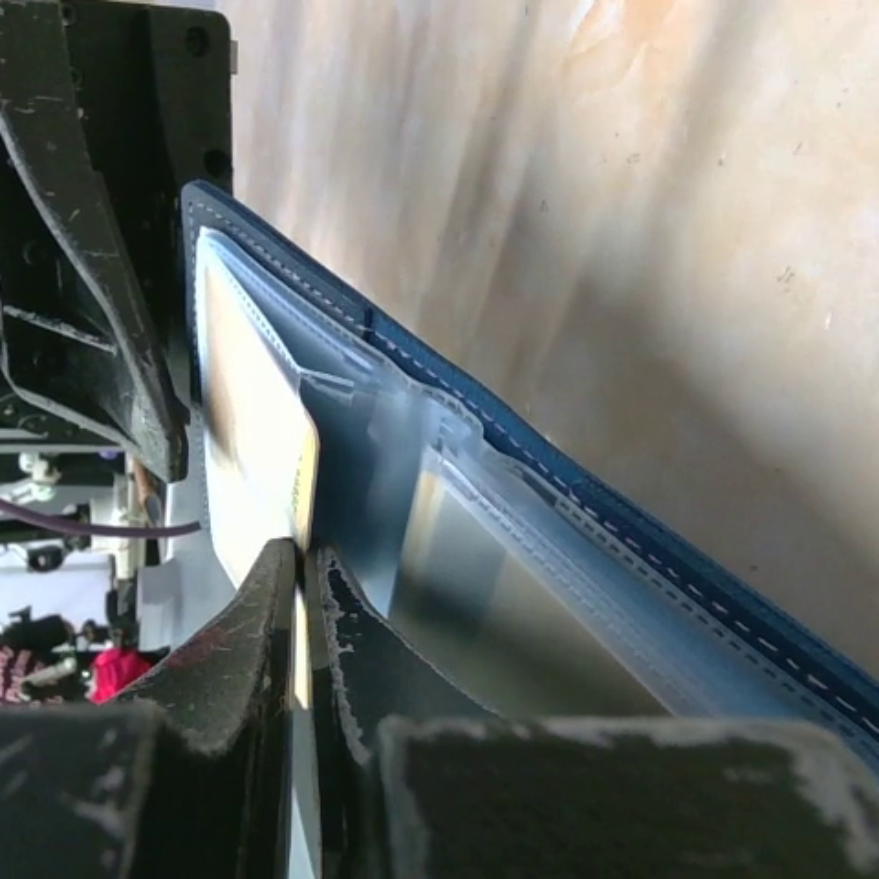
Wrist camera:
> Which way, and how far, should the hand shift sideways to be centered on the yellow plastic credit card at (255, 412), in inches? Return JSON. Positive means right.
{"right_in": -0.4}
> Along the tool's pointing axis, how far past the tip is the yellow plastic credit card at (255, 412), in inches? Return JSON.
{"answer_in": 1.1}
